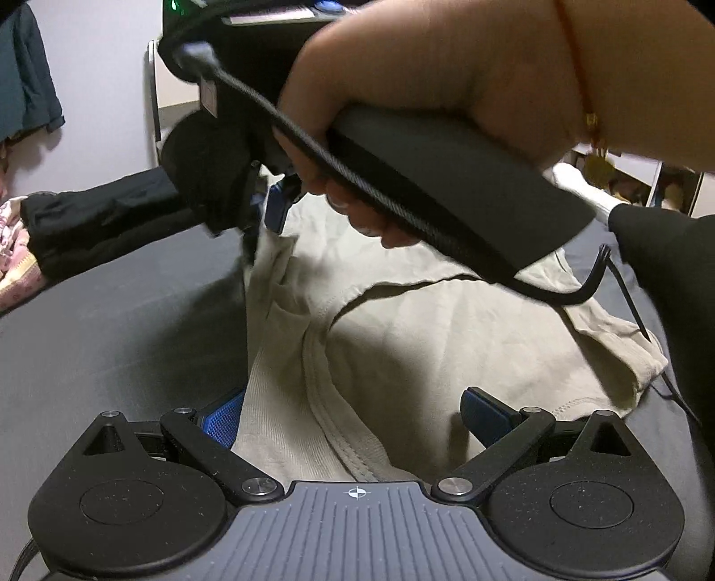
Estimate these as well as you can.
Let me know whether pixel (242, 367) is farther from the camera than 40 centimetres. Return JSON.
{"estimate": false}

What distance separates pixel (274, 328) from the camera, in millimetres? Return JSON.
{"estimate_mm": 190}

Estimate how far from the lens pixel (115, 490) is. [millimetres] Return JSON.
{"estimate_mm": 48}

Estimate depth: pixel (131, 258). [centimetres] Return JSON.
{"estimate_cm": 25.4}

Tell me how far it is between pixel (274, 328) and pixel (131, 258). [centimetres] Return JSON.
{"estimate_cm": 18.2}

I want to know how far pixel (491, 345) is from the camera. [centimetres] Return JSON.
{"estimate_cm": 20.1}

